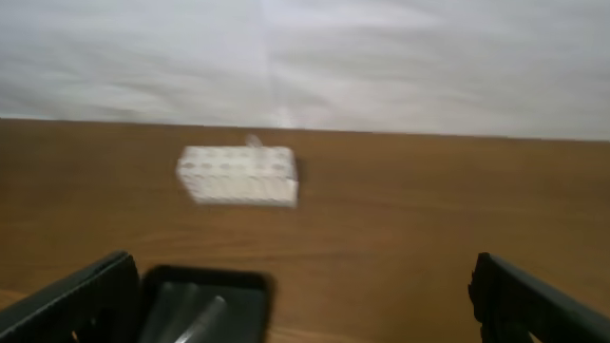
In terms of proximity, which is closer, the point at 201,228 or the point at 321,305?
the point at 321,305

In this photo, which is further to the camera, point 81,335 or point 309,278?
point 309,278

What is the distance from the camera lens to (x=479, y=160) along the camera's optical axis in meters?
0.607

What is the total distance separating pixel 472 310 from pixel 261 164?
0.355m

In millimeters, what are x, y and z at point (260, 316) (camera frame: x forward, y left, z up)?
(464, 60, -195)

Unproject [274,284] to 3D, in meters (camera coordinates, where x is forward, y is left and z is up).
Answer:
(0.496, 0.043, -0.162)

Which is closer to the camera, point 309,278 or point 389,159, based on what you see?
point 309,278

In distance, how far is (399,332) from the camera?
0.441 metres

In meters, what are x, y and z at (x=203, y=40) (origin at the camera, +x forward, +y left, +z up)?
(0.577, 0.172, 0.221)

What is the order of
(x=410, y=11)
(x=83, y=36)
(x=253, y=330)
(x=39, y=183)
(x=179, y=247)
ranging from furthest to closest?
(x=39, y=183), (x=83, y=36), (x=179, y=247), (x=410, y=11), (x=253, y=330)

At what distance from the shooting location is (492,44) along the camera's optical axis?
0.510 m

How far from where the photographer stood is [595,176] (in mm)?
564

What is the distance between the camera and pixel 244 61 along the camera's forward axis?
0.600 meters

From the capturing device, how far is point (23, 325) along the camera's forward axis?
0.204 feet

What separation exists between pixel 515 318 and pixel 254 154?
1.593 ft

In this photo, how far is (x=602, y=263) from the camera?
0.474 meters

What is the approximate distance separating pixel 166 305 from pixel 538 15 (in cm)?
65.8

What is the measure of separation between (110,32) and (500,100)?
0.678 meters

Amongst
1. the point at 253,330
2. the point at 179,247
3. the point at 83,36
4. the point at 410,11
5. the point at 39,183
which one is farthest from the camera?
the point at 39,183

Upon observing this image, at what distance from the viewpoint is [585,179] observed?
0.563m

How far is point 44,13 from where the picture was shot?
569 millimetres

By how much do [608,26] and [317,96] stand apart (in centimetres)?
43.2

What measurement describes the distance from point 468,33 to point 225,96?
1.411 ft
